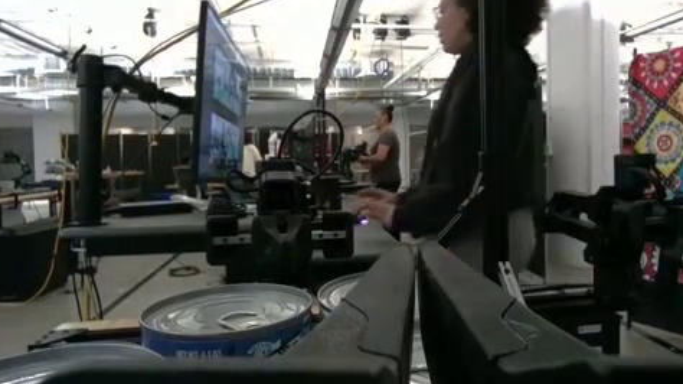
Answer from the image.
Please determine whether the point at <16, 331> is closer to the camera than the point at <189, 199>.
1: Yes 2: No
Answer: 2
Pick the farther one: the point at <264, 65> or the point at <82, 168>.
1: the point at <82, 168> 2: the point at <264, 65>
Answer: 2
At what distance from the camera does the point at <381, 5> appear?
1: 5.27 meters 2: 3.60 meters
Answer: 1
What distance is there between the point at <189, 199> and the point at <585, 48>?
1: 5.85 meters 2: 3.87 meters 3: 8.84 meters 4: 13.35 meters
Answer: 2
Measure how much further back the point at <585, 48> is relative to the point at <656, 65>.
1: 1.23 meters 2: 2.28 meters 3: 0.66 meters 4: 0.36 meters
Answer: 1
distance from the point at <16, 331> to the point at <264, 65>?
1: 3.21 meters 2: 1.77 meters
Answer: 1
